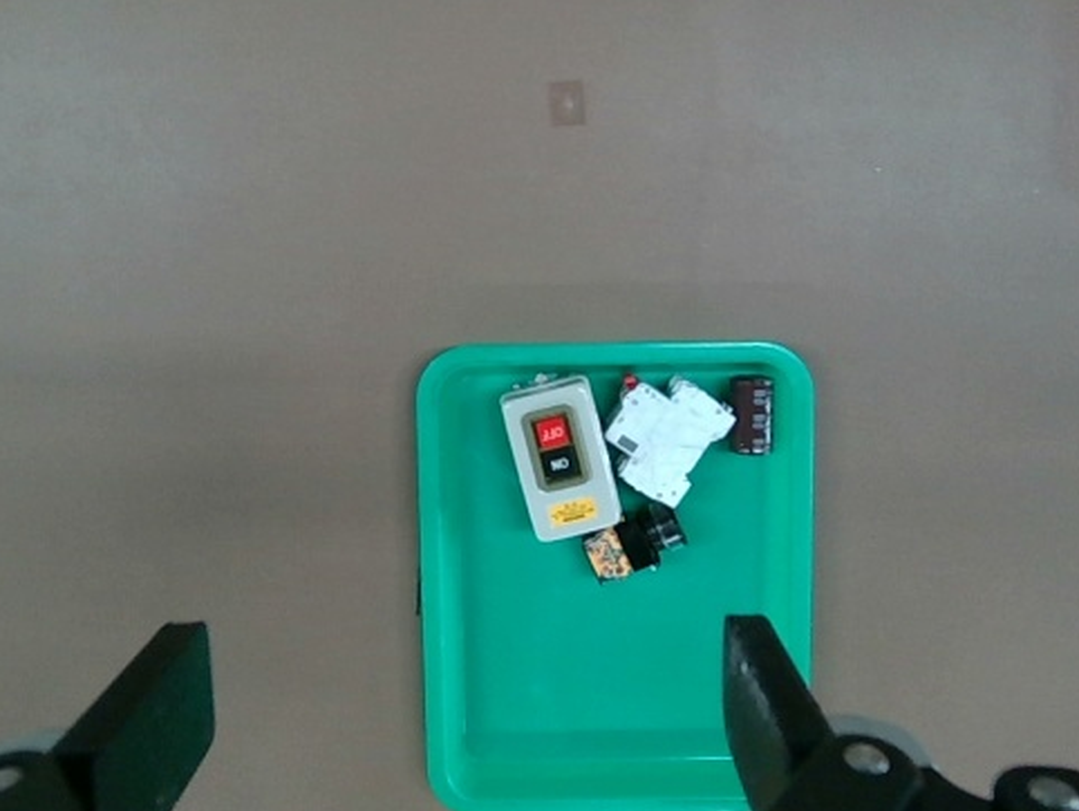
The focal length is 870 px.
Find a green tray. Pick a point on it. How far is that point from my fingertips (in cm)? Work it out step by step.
Where the fingertips would meet: at (472, 636), depth ≈ 16.4 cm
Green tray: at (571, 688), depth ≈ 61.8 cm
Ahead = object depth − fingertip depth = 61.8 − 16.4 = 45.4 cm
Right of the fingertips ≈ 4.3 cm
Down from the fingertips ≈ 21.0 cm
Total distance = √(ahead² + right² + down²) = √(45.4² + 4.3² + 21.0²) = 50.2 cm
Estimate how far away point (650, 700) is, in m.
0.62
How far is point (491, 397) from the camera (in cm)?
59.5
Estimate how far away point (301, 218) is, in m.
0.59
